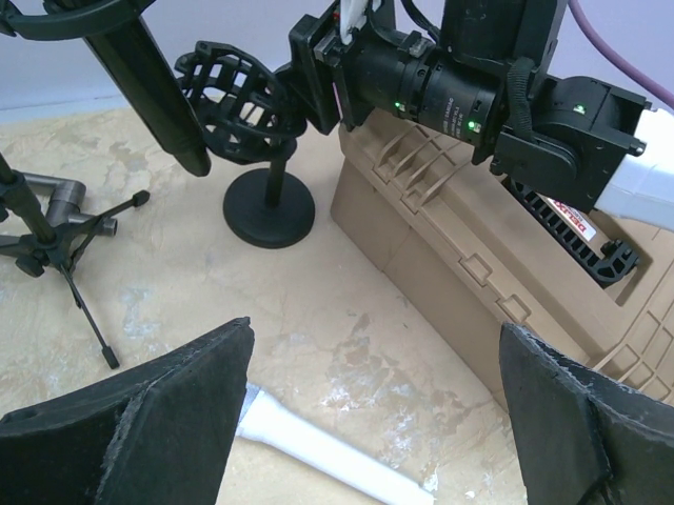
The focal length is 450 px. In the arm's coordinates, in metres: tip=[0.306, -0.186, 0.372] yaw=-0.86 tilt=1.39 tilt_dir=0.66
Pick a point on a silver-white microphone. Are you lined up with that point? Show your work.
Silver-white microphone: at (316, 452)
Going straight down, the gripper lands at: (275, 460)
Offset right in the picture ≈ 0.034 m
Offset up in the picture ≈ 0.005 m
Picture right, in the arm's axes = (cos(yaw), sin(yaw)) = (cos(-0.86), sin(-0.86)) = (0.652, -0.758)
Picture up, in the arm's axes = (-sin(yaw), cos(yaw)) = (0.758, 0.652)
Move = offset right · picture right + offset up · picture up = 0.034 · (0.652, -0.758) + 0.005 · (0.758, 0.652) = (0.026, -0.023) m
Goal = tip + move = (0.306, -0.186) + (0.026, -0.023) = (0.332, -0.209) m
Distance to move = √(0.026² + (-0.023)²) = 0.035 m
Lined up (within 0.02 m)? 0.035 ≥ 0.02, so no
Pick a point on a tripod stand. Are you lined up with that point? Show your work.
Tripod stand: at (37, 226)
Going straight down, the gripper lands at: (275, 460)
Offset right in the picture ≈ -0.224 m
Offset up in the picture ≈ 0.154 m
Picture right, in the arm's axes = (cos(yaw), sin(yaw)) = (cos(-0.86), sin(-0.86)) = (0.652, -0.758)
Picture up, in the arm's axes = (-sin(yaw), cos(yaw)) = (0.758, 0.652)
Move = offset right · picture right + offset up · picture up = -0.224 · (0.652, -0.758) + 0.154 · (0.758, 0.652) = (-0.029, 0.270) m
Goal = tip + move = (0.306, -0.186) + (-0.029, 0.270) = (0.277, 0.084) m
Distance to move = √((-0.029)² + 0.270²) = 0.272 m
Lined up (within 0.02 m)? 0.272 ≥ 0.02, so no
